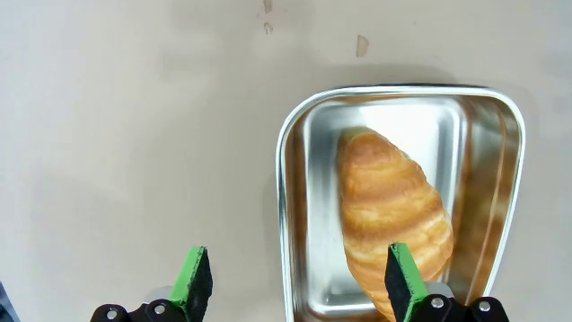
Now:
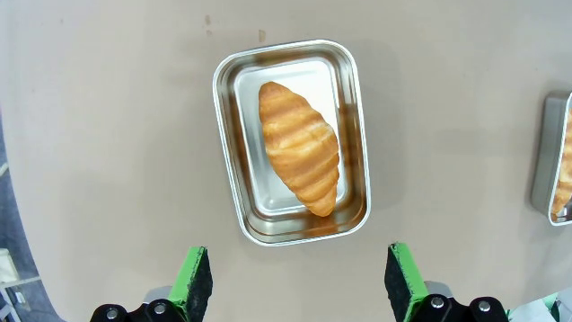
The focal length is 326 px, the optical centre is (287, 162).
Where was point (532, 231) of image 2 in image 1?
out of view
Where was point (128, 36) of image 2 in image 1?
[125, 16]
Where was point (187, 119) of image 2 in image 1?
[214, 169]
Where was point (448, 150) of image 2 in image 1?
[558, 239]
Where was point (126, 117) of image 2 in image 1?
[114, 150]
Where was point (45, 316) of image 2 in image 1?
hidden
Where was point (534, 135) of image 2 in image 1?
out of view
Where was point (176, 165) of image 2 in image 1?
[192, 234]
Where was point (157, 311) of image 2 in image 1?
on the gripper
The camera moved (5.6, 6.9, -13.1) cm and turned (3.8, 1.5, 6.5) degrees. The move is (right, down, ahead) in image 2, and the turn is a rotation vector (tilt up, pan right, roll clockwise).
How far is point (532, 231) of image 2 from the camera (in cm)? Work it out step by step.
In image 1: out of view, so can't triangulate
Depth ≈ 37.8 cm
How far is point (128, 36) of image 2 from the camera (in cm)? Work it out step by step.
In image 1: (125, 16)
Lens distortion: too large to triangulate
Depth ≈ 30.8 cm
